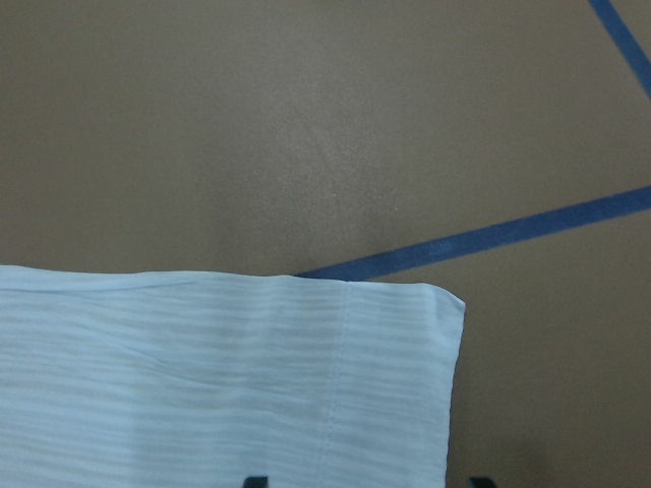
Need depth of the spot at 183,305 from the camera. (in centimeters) 20.3 centimeters
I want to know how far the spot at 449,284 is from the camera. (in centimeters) 19.5 centimeters
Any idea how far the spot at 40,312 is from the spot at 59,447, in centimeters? 5.9 centimeters
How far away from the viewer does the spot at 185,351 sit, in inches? 7.7 inches
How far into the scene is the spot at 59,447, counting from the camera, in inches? 7.3 inches
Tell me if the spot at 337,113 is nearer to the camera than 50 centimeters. yes
